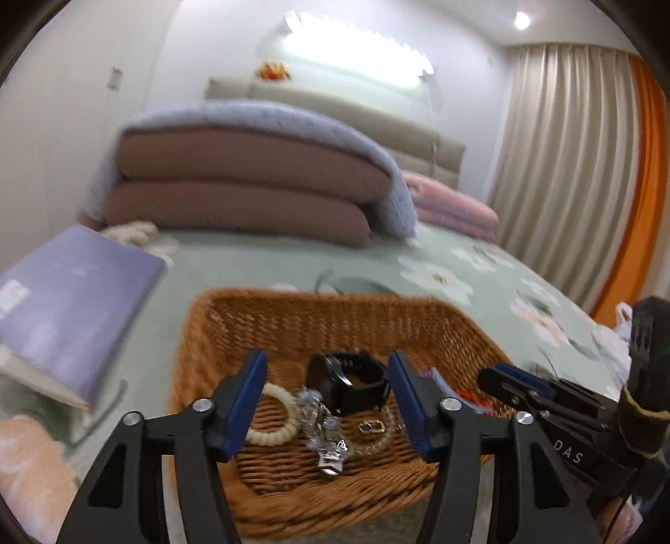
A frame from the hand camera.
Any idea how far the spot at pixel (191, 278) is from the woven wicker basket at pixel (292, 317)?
19.1 cm.
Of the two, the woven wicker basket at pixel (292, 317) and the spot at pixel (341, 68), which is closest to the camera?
The woven wicker basket at pixel (292, 317).
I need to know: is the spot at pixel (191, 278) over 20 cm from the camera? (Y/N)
Y.
